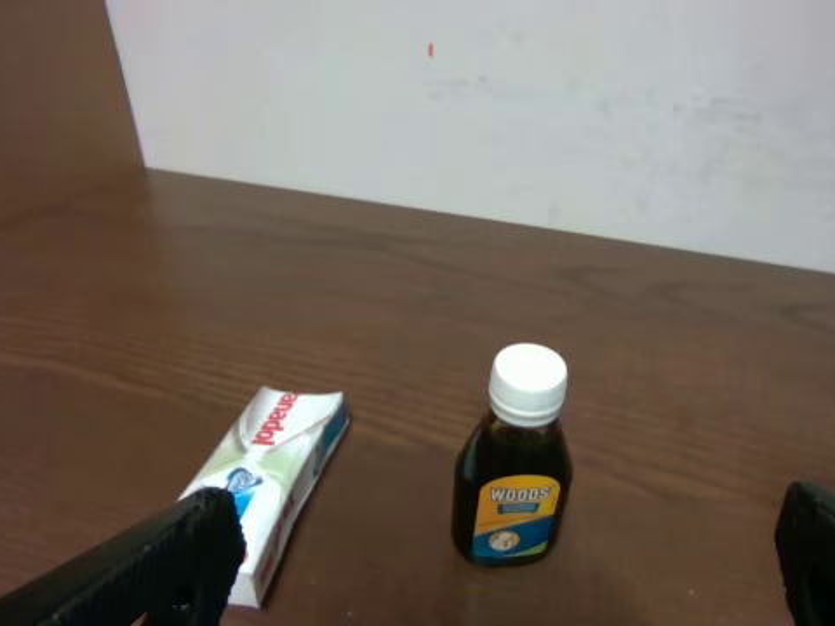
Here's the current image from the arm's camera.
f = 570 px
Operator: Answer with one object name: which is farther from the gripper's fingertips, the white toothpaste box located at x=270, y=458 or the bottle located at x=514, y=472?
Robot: the white toothpaste box
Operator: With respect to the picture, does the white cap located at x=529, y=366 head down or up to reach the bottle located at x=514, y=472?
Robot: down
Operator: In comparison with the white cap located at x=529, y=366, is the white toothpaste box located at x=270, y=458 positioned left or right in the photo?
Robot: left
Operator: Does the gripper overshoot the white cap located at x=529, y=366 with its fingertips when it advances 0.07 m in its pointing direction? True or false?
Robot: false
